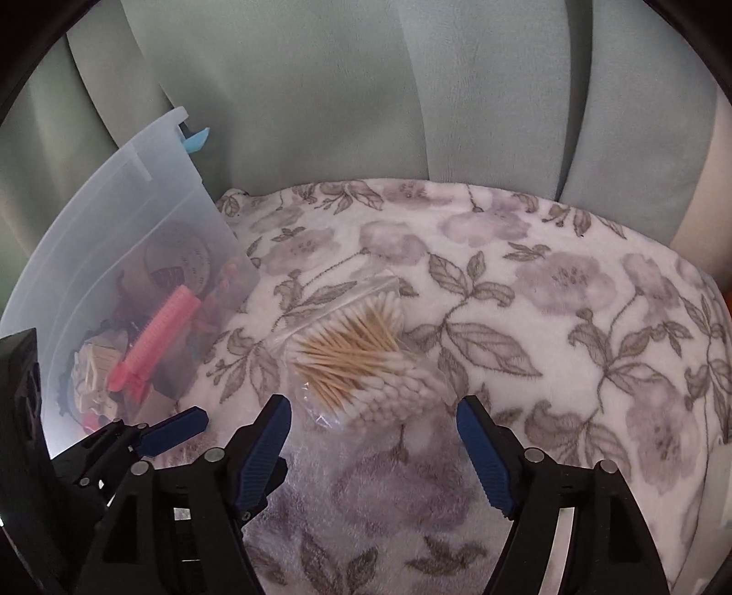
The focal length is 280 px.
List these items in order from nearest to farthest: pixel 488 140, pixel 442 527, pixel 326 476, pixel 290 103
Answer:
pixel 442 527, pixel 326 476, pixel 488 140, pixel 290 103

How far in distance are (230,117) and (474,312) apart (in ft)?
0.923

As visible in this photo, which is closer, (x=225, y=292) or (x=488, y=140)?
(x=488, y=140)

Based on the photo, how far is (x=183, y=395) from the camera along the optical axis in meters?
0.190

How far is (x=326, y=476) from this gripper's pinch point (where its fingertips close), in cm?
5.1

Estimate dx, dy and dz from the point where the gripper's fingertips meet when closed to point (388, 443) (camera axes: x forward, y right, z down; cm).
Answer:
(0.4, 0.8, 2.5)

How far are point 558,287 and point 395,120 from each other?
17.8 centimetres

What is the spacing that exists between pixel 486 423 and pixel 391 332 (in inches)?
2.93

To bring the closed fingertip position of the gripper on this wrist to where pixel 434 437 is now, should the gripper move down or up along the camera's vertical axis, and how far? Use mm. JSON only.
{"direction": "down", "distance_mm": 20}

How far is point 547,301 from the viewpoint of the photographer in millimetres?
149

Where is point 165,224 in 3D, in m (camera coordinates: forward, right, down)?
(0.139, -0.134, -0.064)

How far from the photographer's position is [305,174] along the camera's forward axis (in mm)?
274

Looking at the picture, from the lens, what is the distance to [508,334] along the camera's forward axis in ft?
0.481

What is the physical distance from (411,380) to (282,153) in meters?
0.261

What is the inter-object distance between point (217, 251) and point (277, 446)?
160 mm

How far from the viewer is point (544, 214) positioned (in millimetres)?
181

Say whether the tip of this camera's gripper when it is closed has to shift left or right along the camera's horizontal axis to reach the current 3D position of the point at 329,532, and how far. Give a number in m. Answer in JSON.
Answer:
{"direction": "left", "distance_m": 0.022}

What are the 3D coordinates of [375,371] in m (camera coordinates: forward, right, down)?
(0.128, 0.002, 0.022)

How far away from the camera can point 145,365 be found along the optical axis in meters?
0.157

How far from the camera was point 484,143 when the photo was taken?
0.161 m

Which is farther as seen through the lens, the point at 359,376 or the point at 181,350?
the point at 181,350

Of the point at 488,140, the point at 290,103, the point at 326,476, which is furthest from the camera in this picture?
the point at 290,103

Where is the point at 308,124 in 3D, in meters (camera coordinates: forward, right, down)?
(0.204, -0.057, -0.180)

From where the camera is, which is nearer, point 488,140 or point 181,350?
point 488,140

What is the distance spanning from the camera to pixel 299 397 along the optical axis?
0.529 ft

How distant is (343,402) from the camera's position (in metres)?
0.125

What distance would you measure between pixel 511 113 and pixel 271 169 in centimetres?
25.4
